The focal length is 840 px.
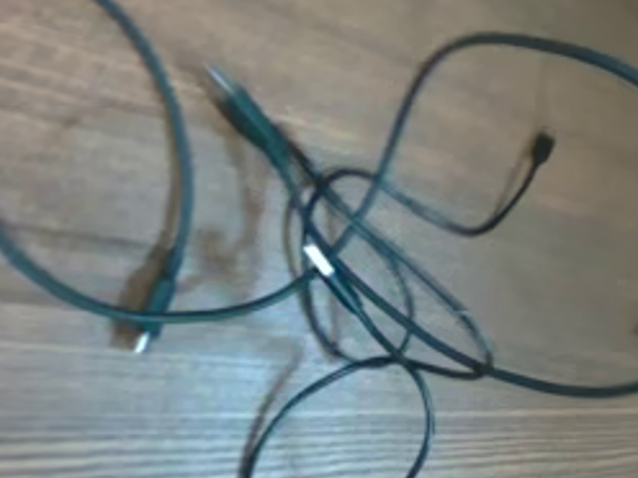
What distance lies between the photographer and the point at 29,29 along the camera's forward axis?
0.300 metres

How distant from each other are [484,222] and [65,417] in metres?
0.239

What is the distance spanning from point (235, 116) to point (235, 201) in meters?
0.035

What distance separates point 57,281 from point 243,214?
81mm

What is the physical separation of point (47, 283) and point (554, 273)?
0.299 meters

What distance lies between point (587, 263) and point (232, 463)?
0.884 ft

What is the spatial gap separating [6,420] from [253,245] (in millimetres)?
116

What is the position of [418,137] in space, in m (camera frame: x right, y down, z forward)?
(0.050, -0.051, 0.416)

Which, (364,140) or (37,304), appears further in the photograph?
(364,140)

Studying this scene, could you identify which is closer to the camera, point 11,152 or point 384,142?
point 11,152

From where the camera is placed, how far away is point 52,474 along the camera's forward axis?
0.306 meters

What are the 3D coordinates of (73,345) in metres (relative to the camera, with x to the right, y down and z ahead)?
(-0.087, 0.038, 0.310)

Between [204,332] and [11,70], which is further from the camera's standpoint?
[204,332]

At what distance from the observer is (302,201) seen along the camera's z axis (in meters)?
0.372

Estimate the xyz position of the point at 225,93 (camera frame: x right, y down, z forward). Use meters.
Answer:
(-0.037, -0.059, 0.348)

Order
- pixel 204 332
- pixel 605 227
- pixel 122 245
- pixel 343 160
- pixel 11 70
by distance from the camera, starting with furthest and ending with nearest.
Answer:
pixel 605 227, pixel 343 160, pixel 204 332, pixel 122 245, pixel 11 70

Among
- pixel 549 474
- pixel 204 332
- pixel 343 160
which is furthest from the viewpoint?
pixel 549 474

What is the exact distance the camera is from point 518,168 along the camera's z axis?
466 millimetres

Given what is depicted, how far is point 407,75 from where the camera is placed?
1.352ft

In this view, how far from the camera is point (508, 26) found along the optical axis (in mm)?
459

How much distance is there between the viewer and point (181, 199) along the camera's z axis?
337 mm

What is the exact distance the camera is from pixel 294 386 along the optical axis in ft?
1.217

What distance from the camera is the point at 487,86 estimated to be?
0.448 m
